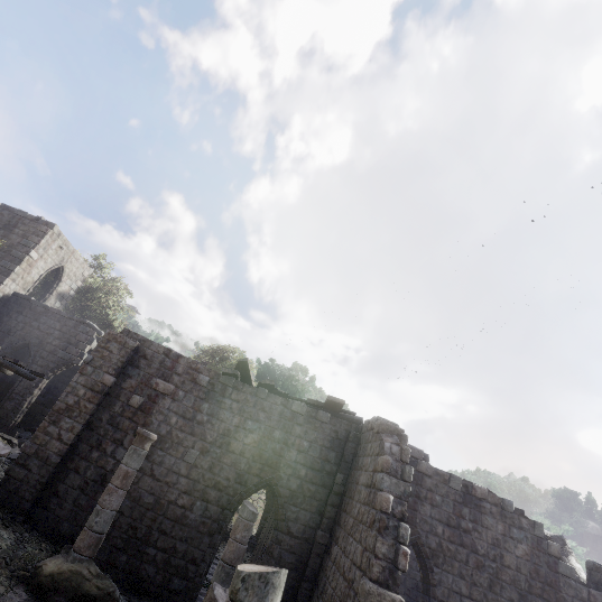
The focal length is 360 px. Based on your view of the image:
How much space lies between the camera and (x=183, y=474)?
12472 millimetres

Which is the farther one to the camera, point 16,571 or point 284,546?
point 284,546

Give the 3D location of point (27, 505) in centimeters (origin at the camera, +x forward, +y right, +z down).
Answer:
(1131, -860, 640)

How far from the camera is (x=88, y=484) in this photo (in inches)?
471

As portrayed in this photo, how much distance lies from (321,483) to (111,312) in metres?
22.5

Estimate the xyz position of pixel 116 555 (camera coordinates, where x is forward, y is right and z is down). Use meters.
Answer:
(11.32, -5.76, 7.89)

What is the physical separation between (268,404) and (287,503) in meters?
3.35

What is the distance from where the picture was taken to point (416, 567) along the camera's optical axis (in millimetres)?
20530

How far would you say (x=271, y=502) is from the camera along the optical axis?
68.3ft

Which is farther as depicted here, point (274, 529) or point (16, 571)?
point (274, 529)

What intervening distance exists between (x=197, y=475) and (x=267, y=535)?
3.18 meters

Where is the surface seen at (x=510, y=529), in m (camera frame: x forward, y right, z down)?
(13.10, 7.31, 8.00)

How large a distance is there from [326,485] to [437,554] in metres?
4.18

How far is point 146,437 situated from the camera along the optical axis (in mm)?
10021

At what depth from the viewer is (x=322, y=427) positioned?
13.7 m

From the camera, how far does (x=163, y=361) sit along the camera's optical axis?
13884mm

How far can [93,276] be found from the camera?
1157 inches

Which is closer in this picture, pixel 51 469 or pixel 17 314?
pixel 51 469

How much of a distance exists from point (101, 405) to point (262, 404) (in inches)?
229

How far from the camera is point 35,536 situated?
35.8 ft

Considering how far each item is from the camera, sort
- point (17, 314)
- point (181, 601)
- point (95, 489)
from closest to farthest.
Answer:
1. point (181, 601)
2. point (95, 489)
3. point (17, 314)

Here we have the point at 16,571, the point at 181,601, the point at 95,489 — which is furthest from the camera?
the point at 95,489

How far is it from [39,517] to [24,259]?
1540 cm
